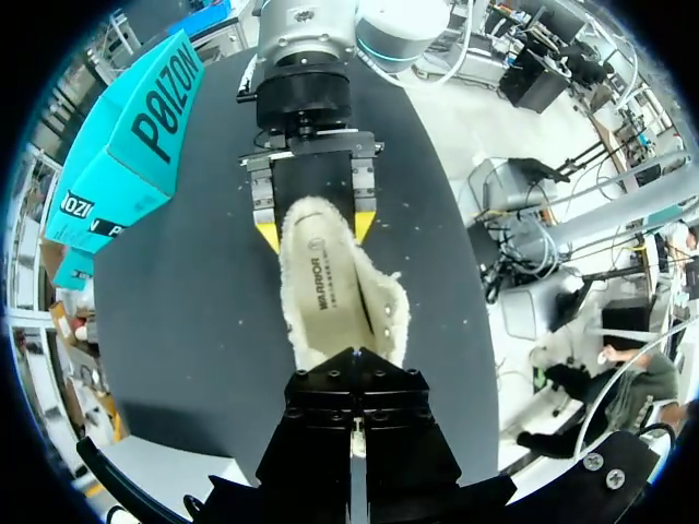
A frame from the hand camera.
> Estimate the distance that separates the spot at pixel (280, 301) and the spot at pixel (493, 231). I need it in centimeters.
~98.3 centimeters.
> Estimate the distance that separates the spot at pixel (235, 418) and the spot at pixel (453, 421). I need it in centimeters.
~27.8 centimeters.
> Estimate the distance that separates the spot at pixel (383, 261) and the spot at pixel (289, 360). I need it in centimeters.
~15.2 centimeters.
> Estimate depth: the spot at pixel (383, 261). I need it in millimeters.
~256 millimeters.
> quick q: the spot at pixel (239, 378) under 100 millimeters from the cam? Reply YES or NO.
NO.
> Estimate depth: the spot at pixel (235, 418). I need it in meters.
~0.212 meters.
